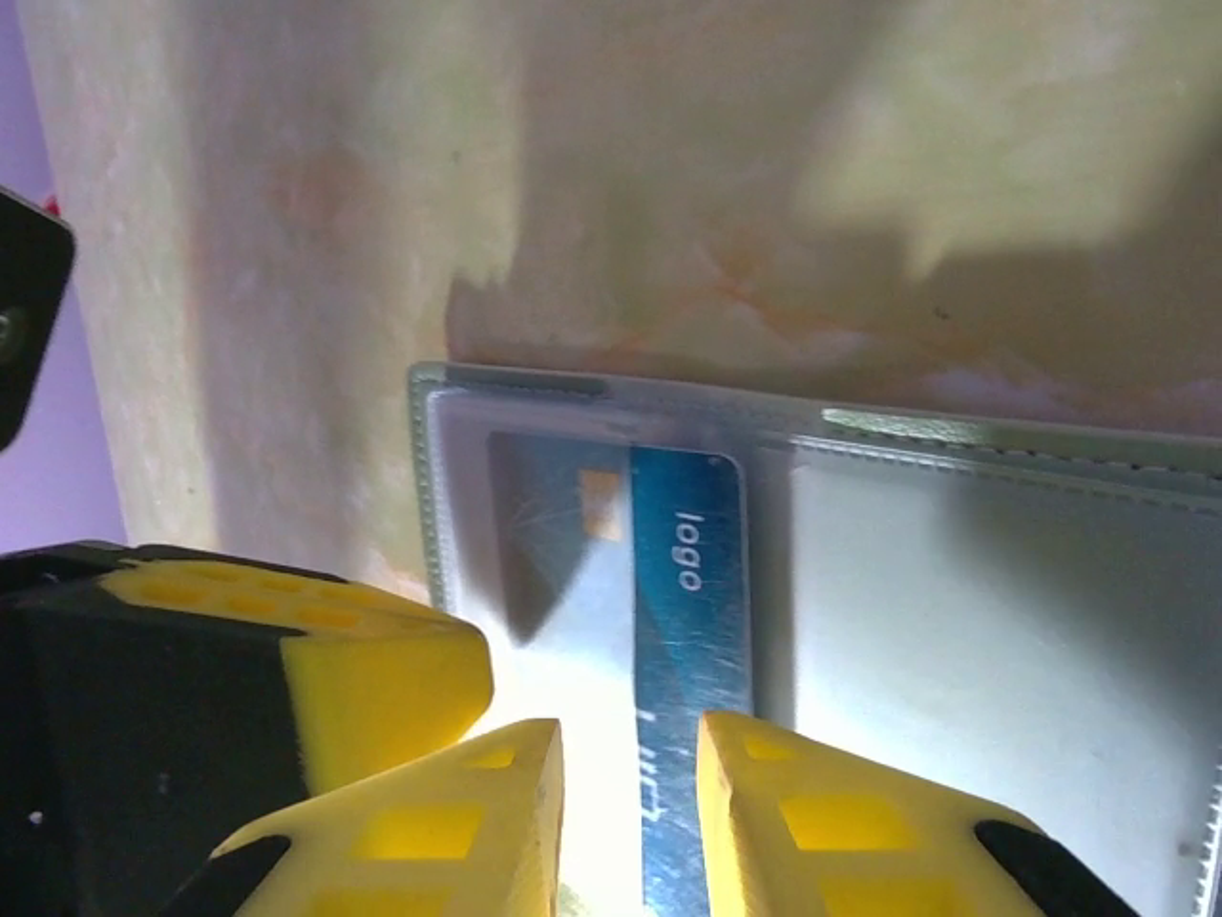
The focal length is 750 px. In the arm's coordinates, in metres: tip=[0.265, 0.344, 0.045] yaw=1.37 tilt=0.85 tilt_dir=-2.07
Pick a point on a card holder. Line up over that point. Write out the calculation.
Card holder: at (986, 619)
Where the gripper would land: (749, 682)
Error right in the picture ≈ 0.033 m
Error up in the picture ≈ 0.020 m
Picture right, in the arm's axes = (cos(yaw), sin(yaw)) = (cos(1.37), sin(1.37)) = (0.199, 0.980)
Picture up, in the arm's axes = (-sin(yaw), cos(yaw)) = (-0.980, 0.199)
Move = error right × picture right + error up × picture up = 0.033 × (0.199, 0.980) + 0.020 × (-0.980, 0.199) = (-0.013, 0.036) m
Target = tip + move = (0.265, 0.344) + (-0.013, 0.036) = (0.252, 0.380) m
Length of the move = √((-0.013)² + 0.036²) = 0.038 m
Lined up already (within 0.02 m)? 0.038 ≥ 0.02, so no
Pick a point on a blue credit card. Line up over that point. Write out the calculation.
Blue credit card: at (690, 545)
Where the gripper would land: (749, 682)
Error right in the picture ≈ -0.009 m
Error up in the picture ≈ 0.020 m
Picture right, in the arm's axes = (cos(yaw), sin(yaw)) = (cos(1.37), sin(1.37)) = (0.199, 0.980)
Picture up, in the arm's axes = (-sin(yaw), cos(yaw)) = (-0.980, 0.199)
Move = error right × picture right + error up × picture up = -0.009 × (0.199, 0.980) + 0.020 × (-0.980, 0.199) = (-0.021, -0.005) m
Target = tip + move = (0.265, 0.344) + (-0.021, -0.005) = (0.244, 0.339) m
Length of the move = √((-0.021)² + (-0.005)²) = 0.022 m
Lined up already (within 0.02 m)? 0.022 ≥ 0.02, so no
